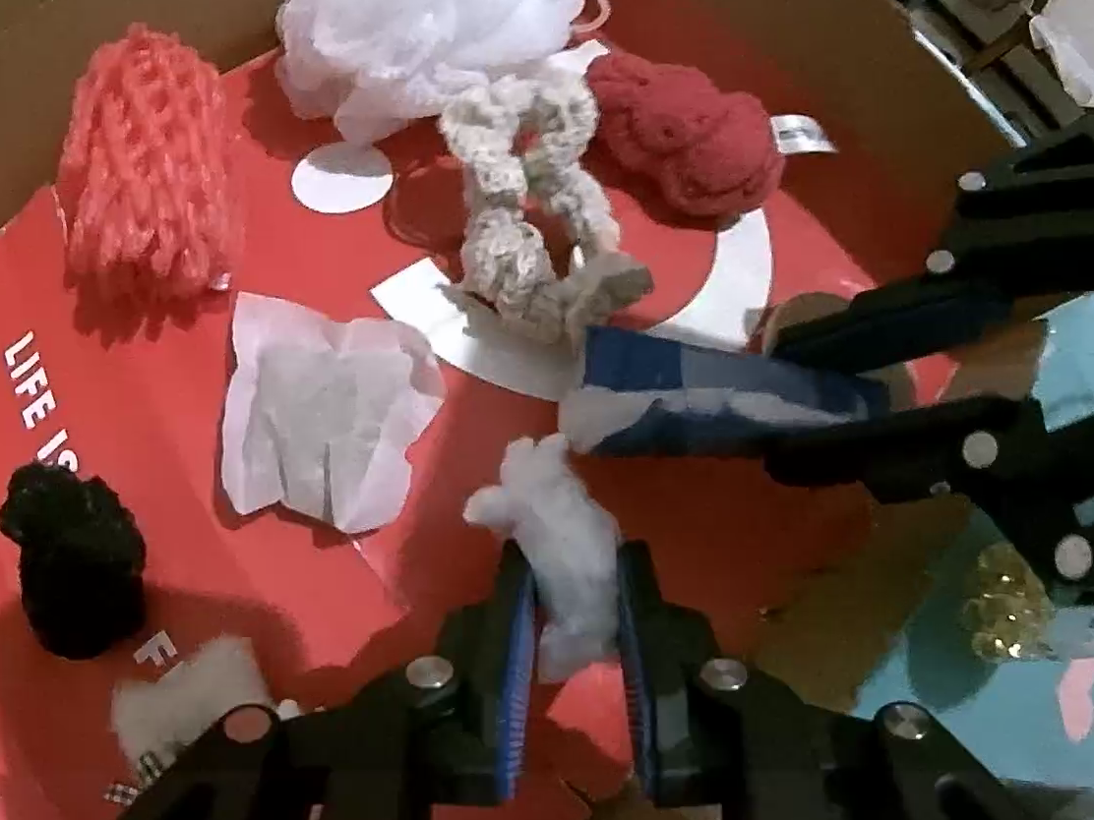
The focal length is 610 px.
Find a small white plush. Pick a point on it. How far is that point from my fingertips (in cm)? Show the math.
Where the fingertips would meet: pixel (573, 564), depth ≈ 13.1 cm
Small white plush: pixel (542, 503), depth ≈ 11.1 cm
Forward = object depth - fingertip depth = 11.1 - 13.1 = -2.0 cm
Right of the fingertips ≈ -0.6 cm
Down from the fingertips ≈ -1.7 cm
Total distance = √(forward² + right² + down²) = √((-2.0)² + (-0.6)² + (-1.7)²) = 2.7 cm
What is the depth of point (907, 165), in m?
0.175
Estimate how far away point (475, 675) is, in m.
0.077
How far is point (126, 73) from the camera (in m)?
0.100
